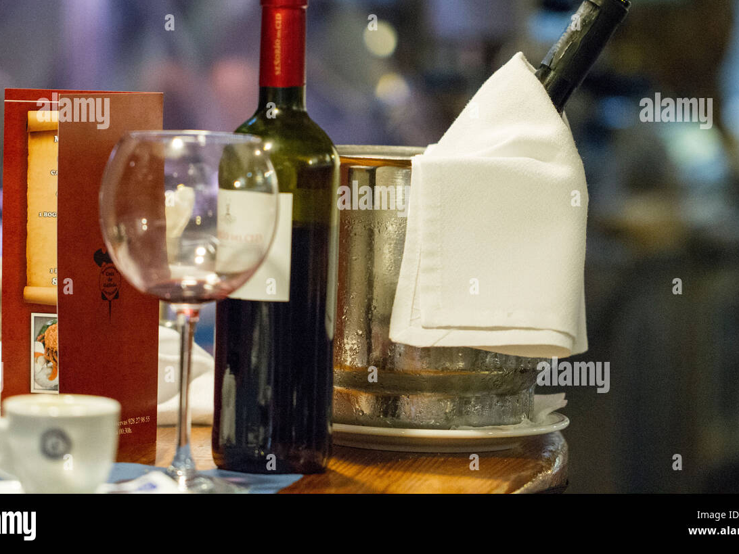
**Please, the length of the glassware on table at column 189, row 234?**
204 mm

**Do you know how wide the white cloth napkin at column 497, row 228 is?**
114 mm

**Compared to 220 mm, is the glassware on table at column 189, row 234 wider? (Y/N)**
N

